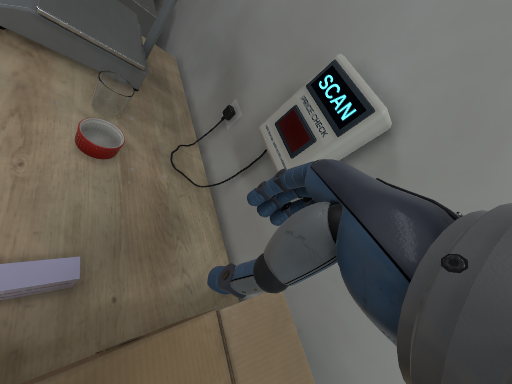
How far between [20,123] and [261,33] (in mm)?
654

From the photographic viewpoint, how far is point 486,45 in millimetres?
315

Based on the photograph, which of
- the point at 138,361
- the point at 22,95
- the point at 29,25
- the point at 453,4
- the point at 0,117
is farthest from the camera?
the point at 29,25

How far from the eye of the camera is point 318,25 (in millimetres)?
513

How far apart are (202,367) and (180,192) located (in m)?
0.427

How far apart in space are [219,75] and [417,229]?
85.7 centimetres

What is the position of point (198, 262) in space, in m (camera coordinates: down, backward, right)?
(0.185, -0.533, -0.151)

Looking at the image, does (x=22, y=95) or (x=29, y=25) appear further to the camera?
(x=29, y=25)

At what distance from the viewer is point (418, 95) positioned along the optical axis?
36.3 cm

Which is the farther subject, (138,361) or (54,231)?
(54,231)

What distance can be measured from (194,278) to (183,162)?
1.219 ft

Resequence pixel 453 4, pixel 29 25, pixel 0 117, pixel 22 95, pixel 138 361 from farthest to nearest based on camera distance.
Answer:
pixel 29 25
pixel 22 95
pixel 0 117
pixel 453 4
pixel 138 361

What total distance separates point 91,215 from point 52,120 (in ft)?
0.790

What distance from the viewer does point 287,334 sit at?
0.359 metres

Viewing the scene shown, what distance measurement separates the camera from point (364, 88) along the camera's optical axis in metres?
0.353

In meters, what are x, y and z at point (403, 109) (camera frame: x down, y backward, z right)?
(-0.153, -0.375, 0.273)

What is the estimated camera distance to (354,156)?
420mm

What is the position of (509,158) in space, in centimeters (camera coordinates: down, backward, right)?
(-4.7, -28.7, 35.9)

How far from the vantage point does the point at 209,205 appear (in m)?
0.667

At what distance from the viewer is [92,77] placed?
1.929 feet

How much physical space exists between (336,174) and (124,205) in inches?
20.10

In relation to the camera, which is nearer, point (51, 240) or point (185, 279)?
point (51, 240)

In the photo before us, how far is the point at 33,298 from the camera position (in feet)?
1.001
